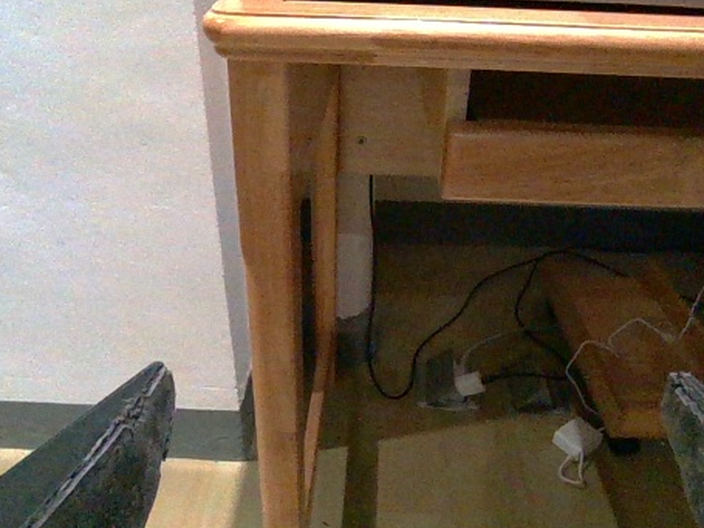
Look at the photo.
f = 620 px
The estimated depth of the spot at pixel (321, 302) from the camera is 102.5cm.
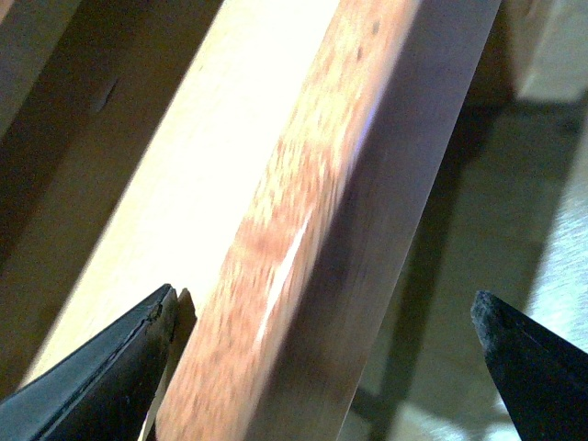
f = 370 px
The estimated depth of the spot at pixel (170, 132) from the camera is 14.1cm.
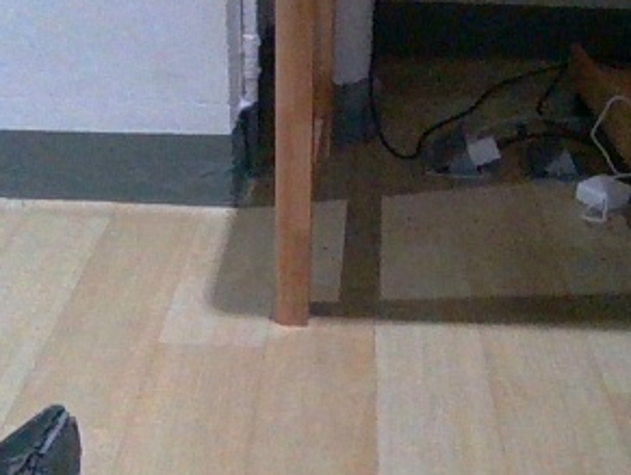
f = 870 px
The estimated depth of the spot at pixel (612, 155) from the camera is 136.6cm.
